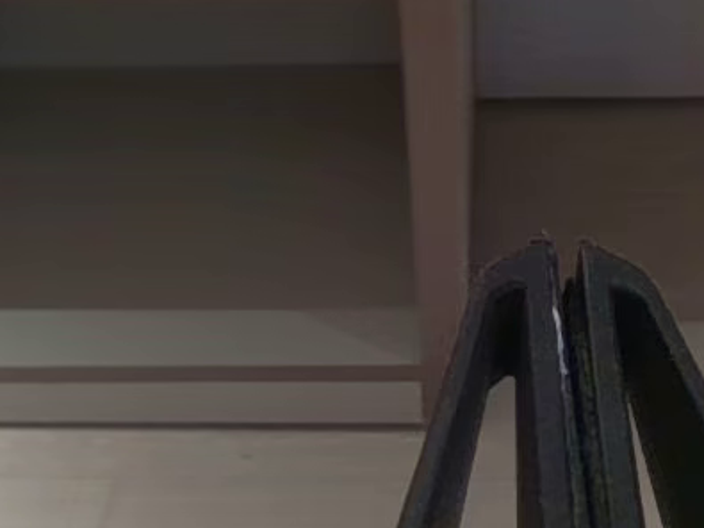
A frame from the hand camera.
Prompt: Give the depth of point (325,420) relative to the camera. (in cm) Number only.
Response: 100.4

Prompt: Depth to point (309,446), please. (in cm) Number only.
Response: 99.7

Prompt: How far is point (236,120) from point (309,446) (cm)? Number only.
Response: 41.1

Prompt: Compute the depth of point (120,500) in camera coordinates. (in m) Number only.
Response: 0.968

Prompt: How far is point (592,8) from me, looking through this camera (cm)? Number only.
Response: 129.6

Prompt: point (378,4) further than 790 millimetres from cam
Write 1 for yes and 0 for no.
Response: 1

